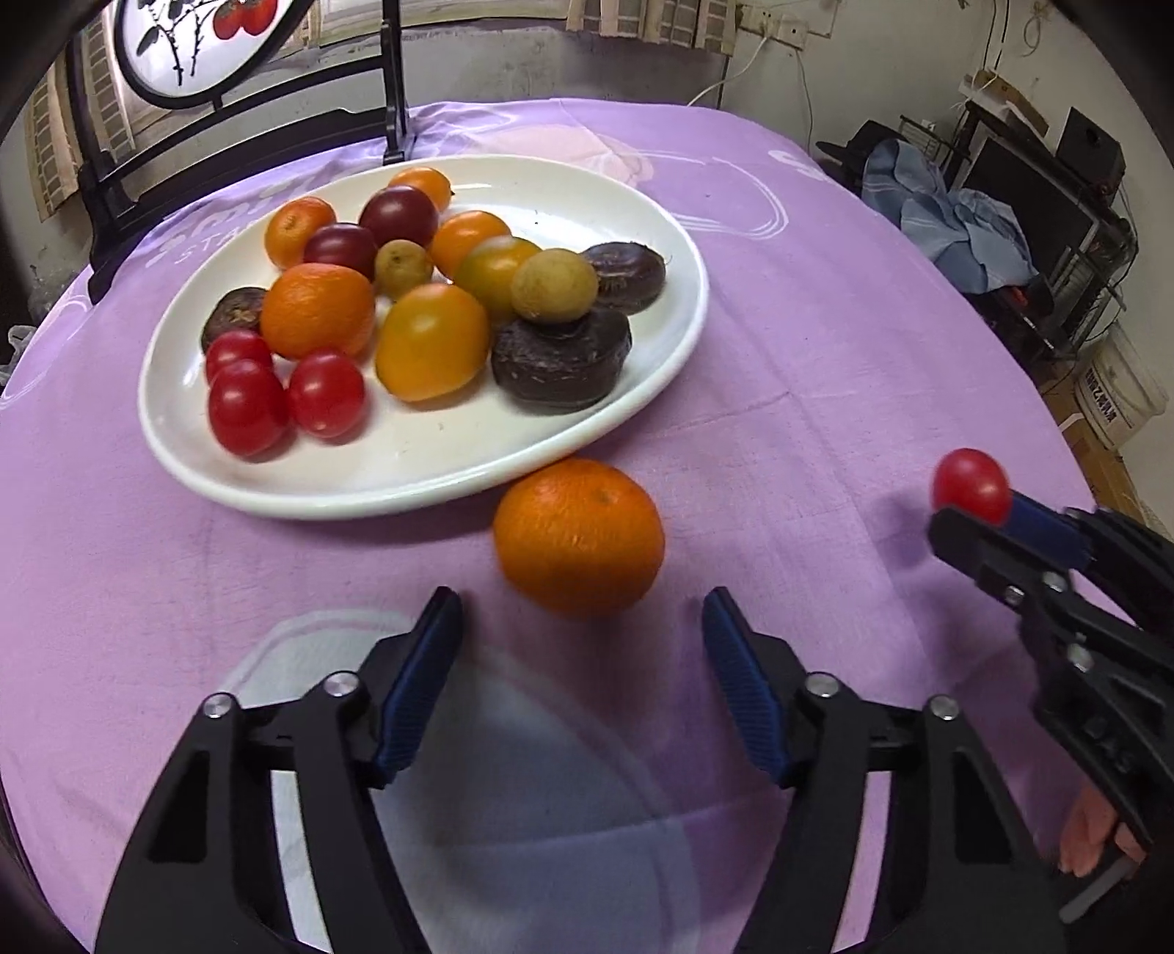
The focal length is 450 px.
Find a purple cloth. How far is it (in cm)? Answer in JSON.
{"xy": [588, 803], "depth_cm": 9.8}
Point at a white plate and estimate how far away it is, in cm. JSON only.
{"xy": [413, 459], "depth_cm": 13.8}
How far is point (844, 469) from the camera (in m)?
0.16
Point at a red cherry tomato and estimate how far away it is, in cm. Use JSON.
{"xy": [246, 395], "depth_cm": 11.2}
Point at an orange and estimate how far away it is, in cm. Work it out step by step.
Pixel: (577, 531)
Edges: (505, 575), (655, 507)
Apparent span = √((655 − 505)² + (575 − 507)²) = 165 px
Physical span ≈ 4.0 cm
Depth = focal length × physical span ÷ apparent span = 450 × 4.0 ÷ 165 = 10.9 cm
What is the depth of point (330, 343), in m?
0.13
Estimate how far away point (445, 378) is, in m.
0.13
